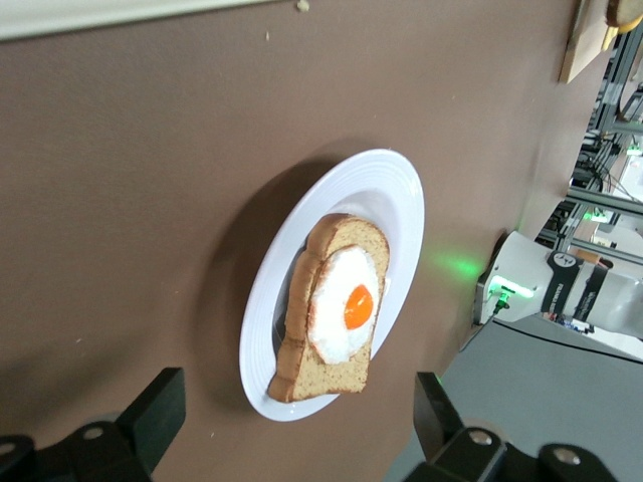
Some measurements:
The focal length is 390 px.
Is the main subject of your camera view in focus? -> Yes, it looks reasonably sharp
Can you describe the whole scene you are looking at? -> A slice of bread topped with a fried egg sits on a white plate on a brown surface. My black gripper fingers show at the edge of the view. A white robot arm with a green light is off to the side, with metal framing and cables beyond it.
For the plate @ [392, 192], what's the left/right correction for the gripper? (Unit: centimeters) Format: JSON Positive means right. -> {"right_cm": 6.3}
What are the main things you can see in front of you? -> Plate, bread, fried egg, brown table, robot arm, black gripper fingers
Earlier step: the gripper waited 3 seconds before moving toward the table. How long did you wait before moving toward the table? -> 3 seconds
